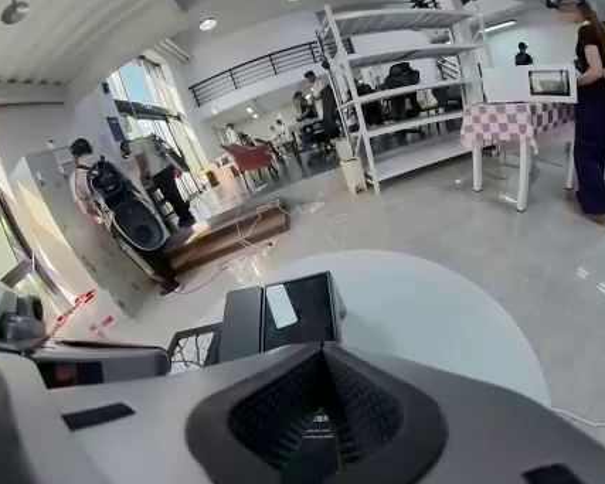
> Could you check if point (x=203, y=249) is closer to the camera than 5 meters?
Yep
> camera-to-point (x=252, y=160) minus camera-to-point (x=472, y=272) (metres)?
Something like 2.46 meters.
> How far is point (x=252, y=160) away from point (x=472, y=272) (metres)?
Around 3.37 meters.
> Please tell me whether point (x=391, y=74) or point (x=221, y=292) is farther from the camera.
Point (x=391, y=74) is more distant.
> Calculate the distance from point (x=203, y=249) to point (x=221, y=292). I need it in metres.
It comes to 0.88 meters.
